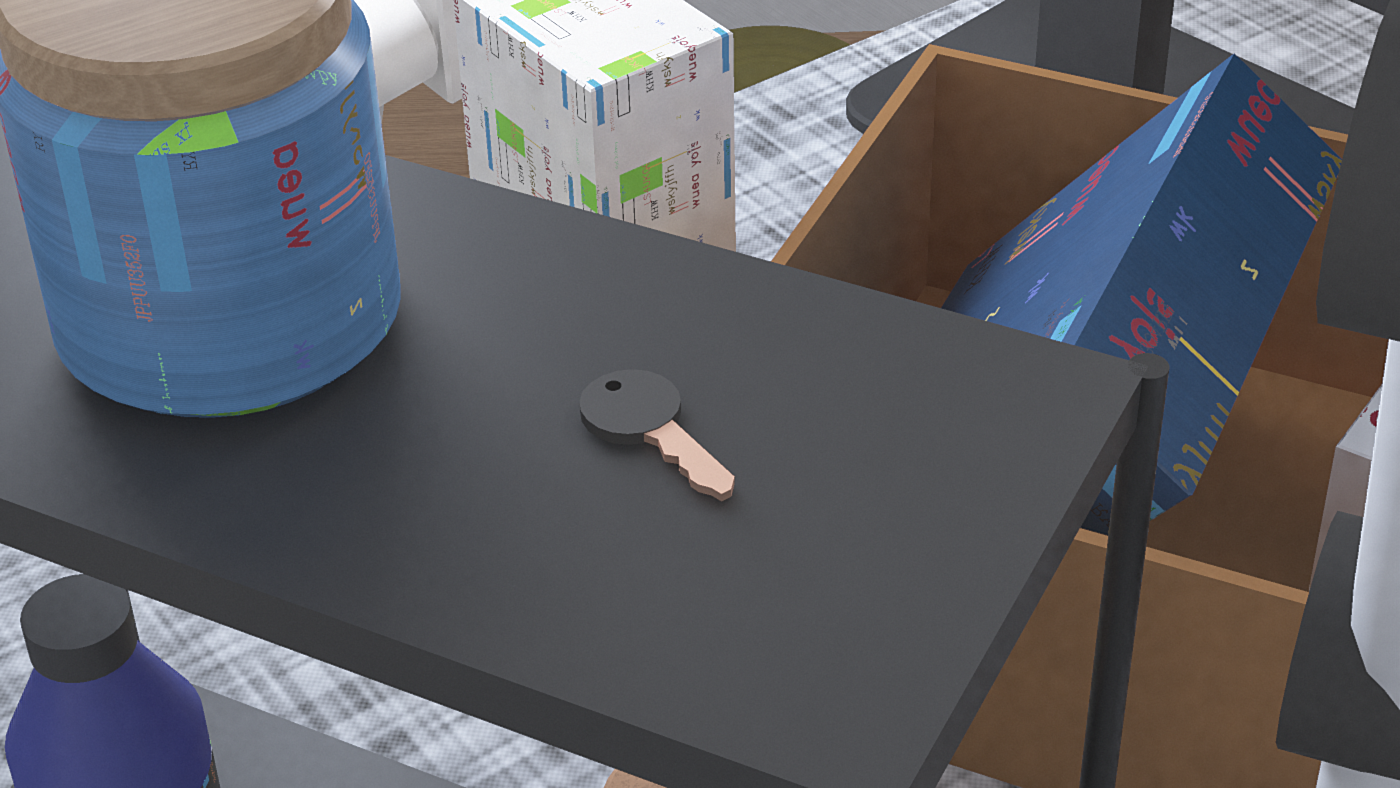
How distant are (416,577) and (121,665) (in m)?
0.17

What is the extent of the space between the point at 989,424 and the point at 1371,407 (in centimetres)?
33.9

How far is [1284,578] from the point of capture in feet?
3.03

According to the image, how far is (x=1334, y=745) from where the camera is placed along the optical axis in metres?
0.64

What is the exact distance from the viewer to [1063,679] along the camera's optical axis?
2.658 ft

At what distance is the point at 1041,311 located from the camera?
2.782 ft

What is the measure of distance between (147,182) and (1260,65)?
31.02 inches

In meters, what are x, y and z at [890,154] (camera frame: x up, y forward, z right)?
(0.095, 0.972, 0.075)

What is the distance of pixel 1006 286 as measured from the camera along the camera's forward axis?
3.038ft

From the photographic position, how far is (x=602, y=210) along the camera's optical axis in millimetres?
909

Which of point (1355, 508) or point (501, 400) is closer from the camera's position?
point (501, 400)

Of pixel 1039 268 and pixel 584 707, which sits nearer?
pixel 584 707

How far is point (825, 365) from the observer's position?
1.961 feet

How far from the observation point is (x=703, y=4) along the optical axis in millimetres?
3008

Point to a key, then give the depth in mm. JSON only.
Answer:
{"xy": [651, 421], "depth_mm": 577}

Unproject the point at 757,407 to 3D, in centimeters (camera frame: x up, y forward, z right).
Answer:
(-0.3, 58.6, 1.4)

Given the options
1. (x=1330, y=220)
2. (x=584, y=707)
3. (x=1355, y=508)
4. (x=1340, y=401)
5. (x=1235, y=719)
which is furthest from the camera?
(x=1340, y=401)

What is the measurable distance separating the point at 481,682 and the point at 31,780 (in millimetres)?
226
